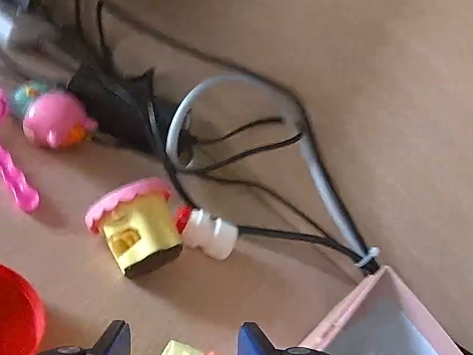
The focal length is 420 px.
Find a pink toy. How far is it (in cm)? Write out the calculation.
Position in the image: (54, 122)
Edges: (32, 141), (80, 102)
Apparent span = √((80 - 32)² + (141 - 102)²) = 62 px
Actual span ≈ 4.6 cm
Distance = focal length × actual span / apparent span = 420 × 4.6 / 62 = 31.2 cm
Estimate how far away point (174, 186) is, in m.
0.319
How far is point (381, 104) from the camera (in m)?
0.300
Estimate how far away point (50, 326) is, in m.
0.213
